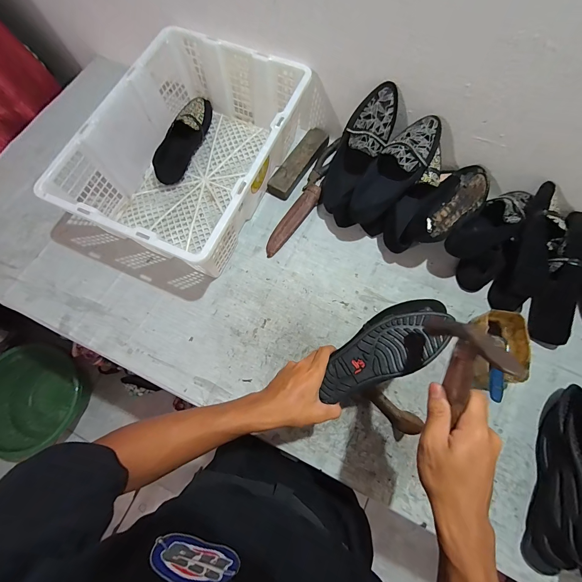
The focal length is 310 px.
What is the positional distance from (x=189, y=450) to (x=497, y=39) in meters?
0.727

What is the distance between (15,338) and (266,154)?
1.247 m

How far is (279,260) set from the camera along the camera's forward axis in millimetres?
669

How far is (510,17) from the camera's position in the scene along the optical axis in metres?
0.441

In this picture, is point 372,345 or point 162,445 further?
point 372,345

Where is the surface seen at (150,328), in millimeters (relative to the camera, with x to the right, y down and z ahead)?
(-284, 75, 620)

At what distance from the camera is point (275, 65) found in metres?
0.642

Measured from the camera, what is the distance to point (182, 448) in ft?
1.199

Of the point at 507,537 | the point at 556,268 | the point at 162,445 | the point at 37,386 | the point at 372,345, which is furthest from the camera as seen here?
the point at 37,386

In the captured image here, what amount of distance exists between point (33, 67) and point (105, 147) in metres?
0.502

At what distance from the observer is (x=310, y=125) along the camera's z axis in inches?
29.24

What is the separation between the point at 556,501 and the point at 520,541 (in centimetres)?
9.2

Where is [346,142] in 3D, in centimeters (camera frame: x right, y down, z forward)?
(11.5, -30.7, 63.6)

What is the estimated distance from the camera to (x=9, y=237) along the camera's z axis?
2.266ft

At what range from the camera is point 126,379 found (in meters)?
1.222

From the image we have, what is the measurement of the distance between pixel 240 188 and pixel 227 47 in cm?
35.3

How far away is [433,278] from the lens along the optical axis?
0.654 metres

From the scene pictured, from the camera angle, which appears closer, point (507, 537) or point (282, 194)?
point (507, 537)

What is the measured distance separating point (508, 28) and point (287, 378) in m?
0.602

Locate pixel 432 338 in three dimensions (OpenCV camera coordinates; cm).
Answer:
(19.0, 6.5, 41.5)

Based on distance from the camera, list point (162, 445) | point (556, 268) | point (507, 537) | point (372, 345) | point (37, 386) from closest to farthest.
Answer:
point (162, 445), point (372, 345), point (507, 537), point (556, 268), point (37, 386)

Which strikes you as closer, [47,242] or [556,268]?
[556,268]

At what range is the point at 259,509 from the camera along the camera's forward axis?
0.358 m
